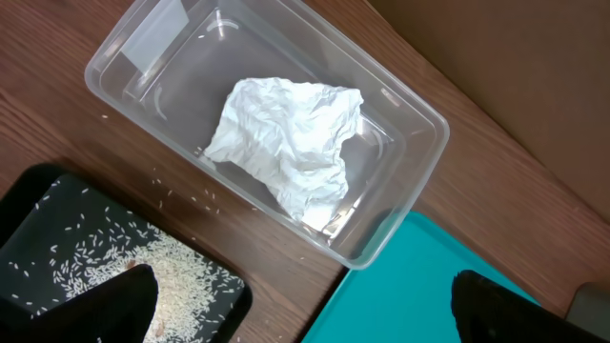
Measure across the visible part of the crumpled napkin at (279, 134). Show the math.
True size ≈ 15.1 cm
Opposite edges: (222, 109), (344, 163)
Size in the image = √((344 − 222)² + (163 − 109)²) = 133 px
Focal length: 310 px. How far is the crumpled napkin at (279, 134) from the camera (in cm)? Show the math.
Depth = focal length × true size / size in the image = 310 × 15.1 / 133 = 35.2 cm
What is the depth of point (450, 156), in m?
0.444
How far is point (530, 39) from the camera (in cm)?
32.7
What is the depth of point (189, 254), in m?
0.365
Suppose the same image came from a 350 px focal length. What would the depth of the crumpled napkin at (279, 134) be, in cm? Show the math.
Depth = focal length × true size / size in the image = 350 × 15.1 / 133 = 39.7 cm
